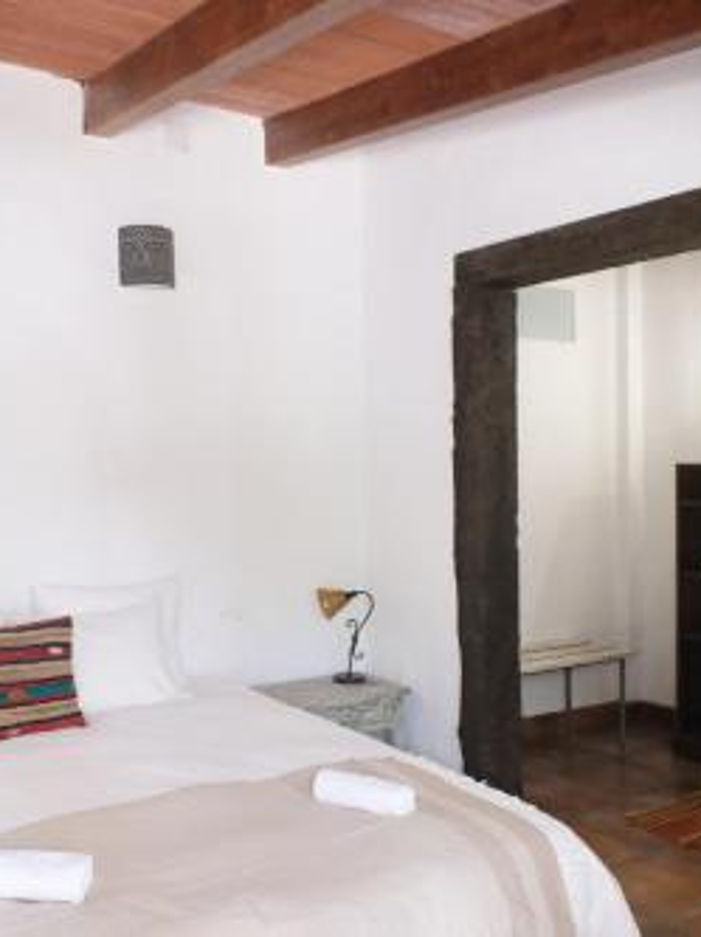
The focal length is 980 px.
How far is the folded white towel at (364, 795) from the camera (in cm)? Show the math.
Opposite edges: (312, 781), (417, 804)
Real size ≈ 25.0 cm
Size in pixels = √((417 - 312)² + (804 - 781)²) = 107 px
Distance from the camera = focal length × real size / size in pixels = 980 × 25.0 / 107 = 229.0 cm
